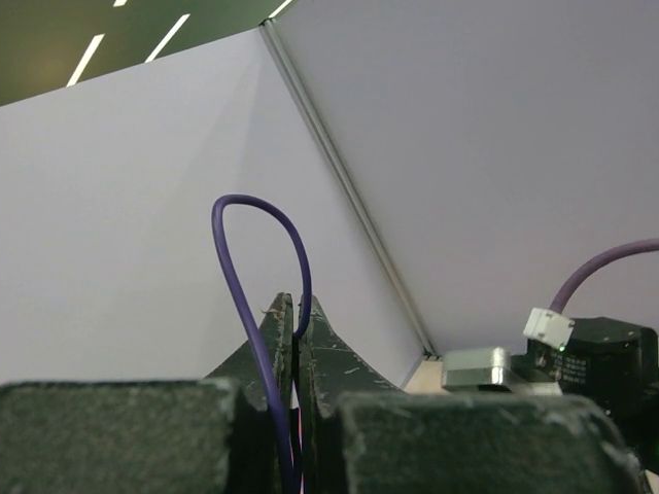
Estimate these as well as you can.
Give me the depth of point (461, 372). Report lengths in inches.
11.0 in.

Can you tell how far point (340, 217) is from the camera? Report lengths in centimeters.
111.9 cm.

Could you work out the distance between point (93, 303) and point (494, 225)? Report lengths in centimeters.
79.2 cm.

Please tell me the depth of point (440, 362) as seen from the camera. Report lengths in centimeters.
115.5 cm.

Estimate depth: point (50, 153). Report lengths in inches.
26.7 in.

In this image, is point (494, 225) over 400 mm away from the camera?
Yes.

